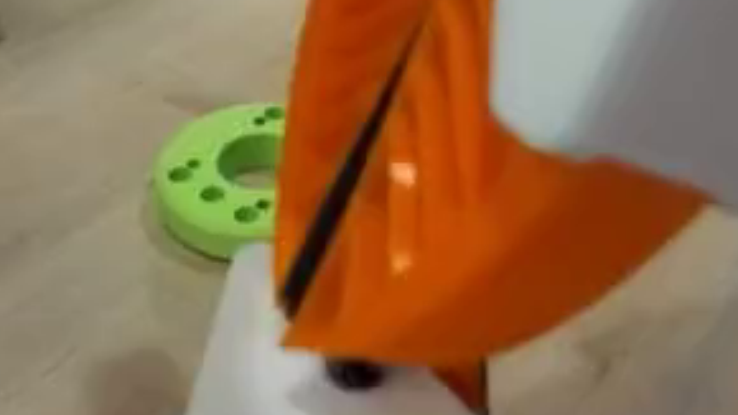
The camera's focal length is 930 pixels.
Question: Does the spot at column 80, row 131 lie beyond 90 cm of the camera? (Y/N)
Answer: N

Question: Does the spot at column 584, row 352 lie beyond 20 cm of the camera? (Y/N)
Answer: Y

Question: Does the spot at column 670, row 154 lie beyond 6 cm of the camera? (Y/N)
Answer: Y

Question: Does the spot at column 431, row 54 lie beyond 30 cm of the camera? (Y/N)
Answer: N

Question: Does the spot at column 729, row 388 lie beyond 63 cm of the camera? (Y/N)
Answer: N

